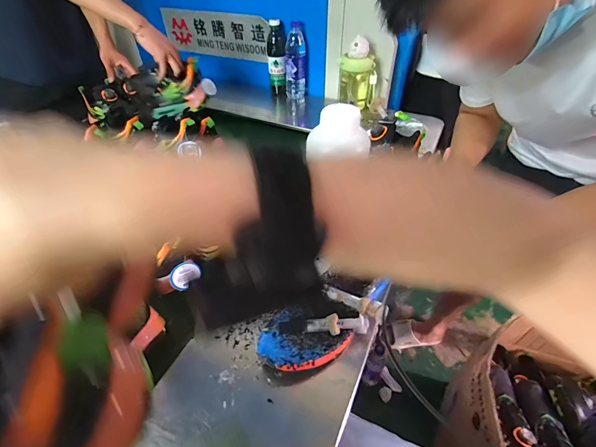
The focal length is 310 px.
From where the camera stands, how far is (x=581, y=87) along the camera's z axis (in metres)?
0.44

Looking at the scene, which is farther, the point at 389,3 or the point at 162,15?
the point at 162,15

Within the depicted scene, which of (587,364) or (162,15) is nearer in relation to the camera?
(587,364)

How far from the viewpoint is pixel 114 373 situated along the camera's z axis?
15.4cm

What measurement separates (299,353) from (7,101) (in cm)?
120.0

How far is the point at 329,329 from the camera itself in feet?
1.39

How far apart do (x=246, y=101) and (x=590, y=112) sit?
1.08 m

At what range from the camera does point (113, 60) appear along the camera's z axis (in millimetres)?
975

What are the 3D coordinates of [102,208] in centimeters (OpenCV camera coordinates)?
(-6.1, -0.5, 9.8)

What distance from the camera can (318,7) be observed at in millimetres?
912

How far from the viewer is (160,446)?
35.6 centimetres

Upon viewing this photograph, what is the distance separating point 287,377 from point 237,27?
3.612 ft

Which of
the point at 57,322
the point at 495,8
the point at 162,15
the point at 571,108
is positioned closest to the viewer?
the point at 57,322

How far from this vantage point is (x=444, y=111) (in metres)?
1.22

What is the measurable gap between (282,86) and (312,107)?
0.410ft

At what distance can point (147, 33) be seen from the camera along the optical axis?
2.470 feet

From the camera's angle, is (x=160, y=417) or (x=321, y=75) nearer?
(x=160, y=417)

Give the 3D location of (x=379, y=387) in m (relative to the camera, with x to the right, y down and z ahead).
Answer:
(0.284, 0.572, 1.092)

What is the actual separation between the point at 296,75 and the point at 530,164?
0.71 meters

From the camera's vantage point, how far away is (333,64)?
1.00 metres

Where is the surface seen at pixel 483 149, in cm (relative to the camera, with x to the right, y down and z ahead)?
(37.8, -15.1, 63.8)

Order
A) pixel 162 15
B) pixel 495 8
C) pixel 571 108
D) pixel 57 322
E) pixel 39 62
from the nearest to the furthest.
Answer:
pixel 57 322 < pixel 495 8 < pixel 571 108 < pixel 39 62 < pixel 162 15

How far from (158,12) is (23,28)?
0.43 metres
